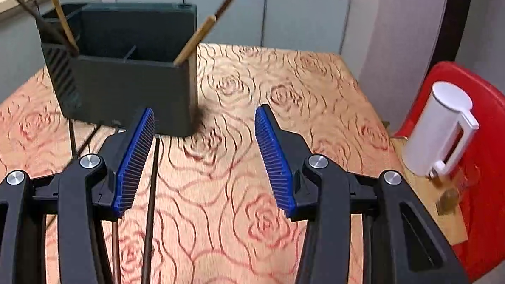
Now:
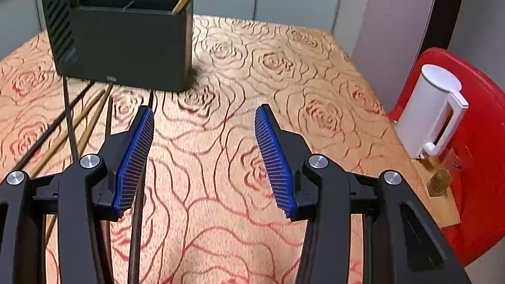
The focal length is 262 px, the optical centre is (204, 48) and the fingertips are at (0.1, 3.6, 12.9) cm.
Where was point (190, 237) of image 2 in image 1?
out of view
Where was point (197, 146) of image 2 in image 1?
[203, 197]
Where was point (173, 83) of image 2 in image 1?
[179, 128]
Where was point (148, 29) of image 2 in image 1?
[151, 79]
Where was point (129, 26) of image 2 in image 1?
[131, 75]
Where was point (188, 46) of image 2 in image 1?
[193, 87]
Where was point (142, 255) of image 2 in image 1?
out of view
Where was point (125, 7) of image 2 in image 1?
[125, 56]
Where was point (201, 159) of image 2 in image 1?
[207, 210]
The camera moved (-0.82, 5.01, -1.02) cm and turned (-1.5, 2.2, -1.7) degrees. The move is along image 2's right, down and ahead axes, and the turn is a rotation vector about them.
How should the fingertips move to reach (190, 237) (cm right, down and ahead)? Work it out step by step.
Match in image 1: out of view, so can't triangulate
Estimated depth ≈ 17.1 cm
Right of the camera ≈ -1.1 cm
Down from the camera ≈ 15.3 cm
Offset = (right, down, depth) − fingertips = (-1.1, 15.3, 17.1) − (0.1, 3.6, 12.9) = (-1.2, 11.7, 4.2) cm
Is that point where the fingertips would close? no
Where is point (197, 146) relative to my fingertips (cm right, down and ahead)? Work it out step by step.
Match in image 1: (203, 197)
Lens distortion: too large to triangulate
Estimated depth ≈ 26.5 cm
Right of the camera ≈ -0.8 cm
Down from the camera ≈ 10.5 cm
Offset = (right, down, depth) − fingertips = (-0.8, 10.5, 26.5) − (0.1, 3.6, 12.9) = (-0.9, 6.9, 13.6) cm
Is that point where the fingertips would close? no
